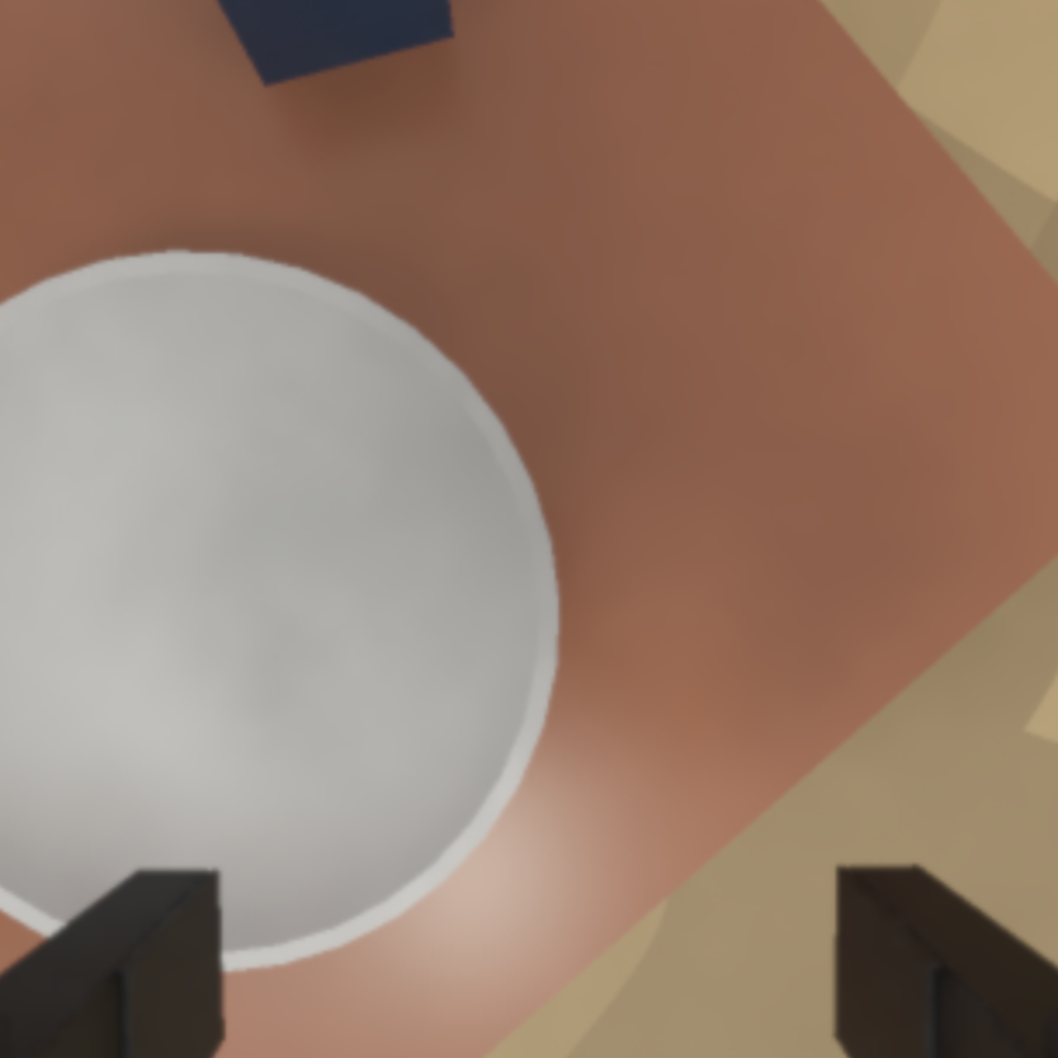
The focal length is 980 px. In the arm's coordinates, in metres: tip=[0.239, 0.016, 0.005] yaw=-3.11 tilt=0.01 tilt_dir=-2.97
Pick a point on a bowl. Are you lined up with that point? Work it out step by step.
Bowl: pixel (199, 601)
Spot straight below the gripper: (524, 812)
Offset right in the picture ≈ -0.057 m
Offset up in the picture ≈ 0.039 m
Picture right, in the arm's axes = (cos(yaw), sin(yaw)) = (cos(-3.11), sin(-3.11)) = (-1.000, -0.032)
Picture up, in the arm's axes = (-sin(yaw), cos(yaw)) = (0.032, -1.000)
Move = offset right × picture right + offset up × picture up = -0.057 × (-1.000, -0.032) + 0.039 × (0.032, -1.000) = (0.058, -0.037) m
Goal = tip + move = (0.239, 0.016) + (0.058, -0.037) = (0.297, -0.021) m
Distance to move = √(0.058² + (-0.037)²) = 0.069 m
Lined up (within 0.02 m)? 0.069 ≥ 0.02, so no
